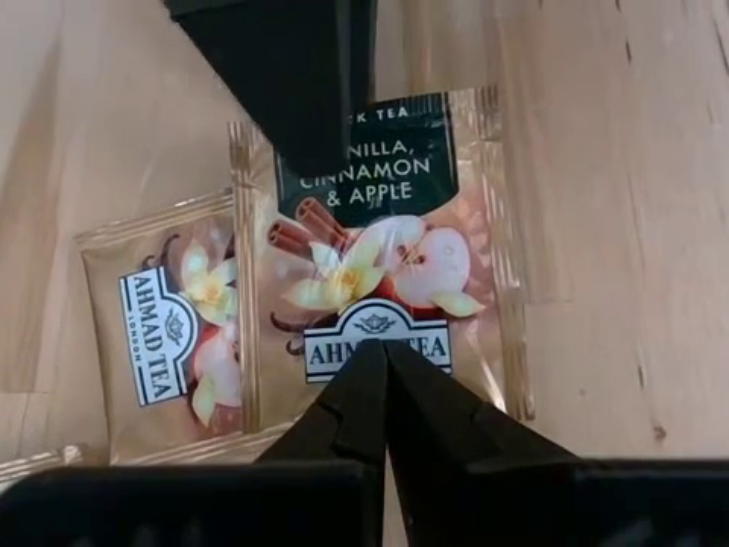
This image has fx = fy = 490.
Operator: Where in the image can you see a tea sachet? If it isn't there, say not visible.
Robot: (x=371, y=249)
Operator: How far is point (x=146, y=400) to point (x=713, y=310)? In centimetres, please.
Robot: Approx. 11.9 cm
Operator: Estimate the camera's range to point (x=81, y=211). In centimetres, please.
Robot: Approx. 12.2 cm
